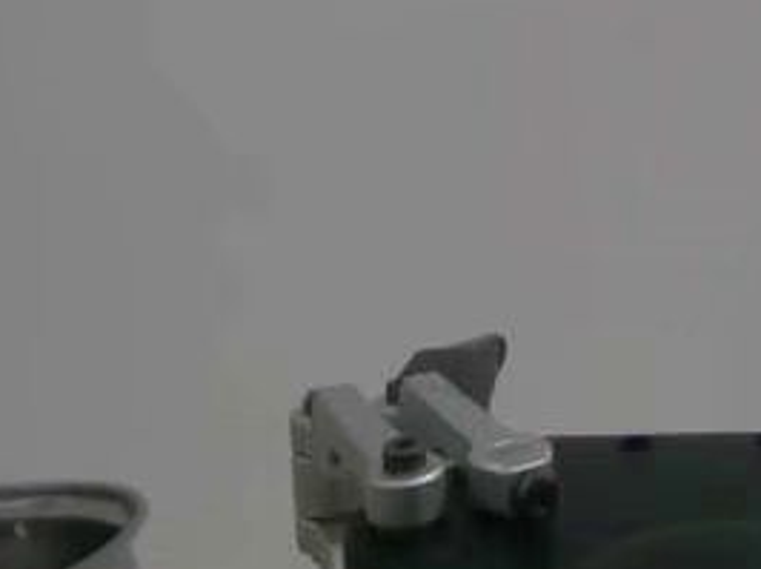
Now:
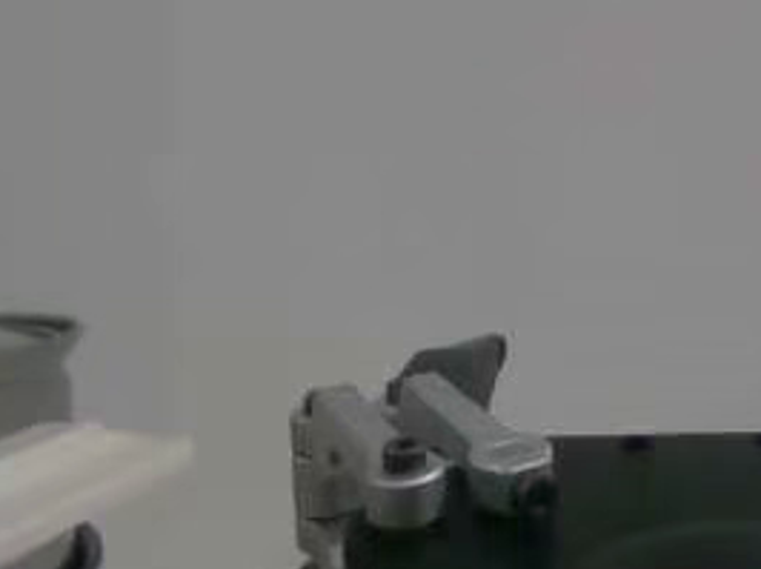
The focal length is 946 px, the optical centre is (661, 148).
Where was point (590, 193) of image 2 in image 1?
[625, 281]
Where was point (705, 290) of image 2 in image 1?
[747, 369]
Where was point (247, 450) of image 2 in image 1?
[302, 565]
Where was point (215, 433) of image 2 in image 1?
[269, 550]
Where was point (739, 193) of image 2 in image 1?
out of view
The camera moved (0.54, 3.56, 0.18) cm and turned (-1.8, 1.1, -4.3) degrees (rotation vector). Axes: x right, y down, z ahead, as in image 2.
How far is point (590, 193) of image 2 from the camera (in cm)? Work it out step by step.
Match in image 1: (625, 281)
Lens distortion: small
Corrected for the turn = (625, 281) rotated by (1.8, -1.1, 4.3) degrees = (598, 247)
Disparity in y = 247 − 193 = 54 px
Pixels from centre = 247 − 148 = 99 px
Depth = (focal length × move down − pixels from centre × move ahead) ÷ disparity = (946 × 3.56 − 99 × 0.18) ÷ 54 = (3367.76 − 17.82) ÷ 54 = 3349.94 ÷ 54 = 62.0 cm
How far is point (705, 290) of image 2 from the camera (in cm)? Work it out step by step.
Match in image 1: (747, 369)
Lens distortion: small
Corrected for the turn = (747, 369) rotated by (1.8, -1.1, 4.3) degrees = (713, 343)
Disparity in y = 343 − 290 = 53 px
Pixels from centre = 343 − 148 = 195 px
Depth = (focal length × move down − pixels from centre × move ahead) ÷ disparity = (946 × 3.56 − 195 × 0.18) ÷ 53 = (3367.76 − 35.1) ÷ 53 = 3332.66 ÷ 53 = 62.9 cm
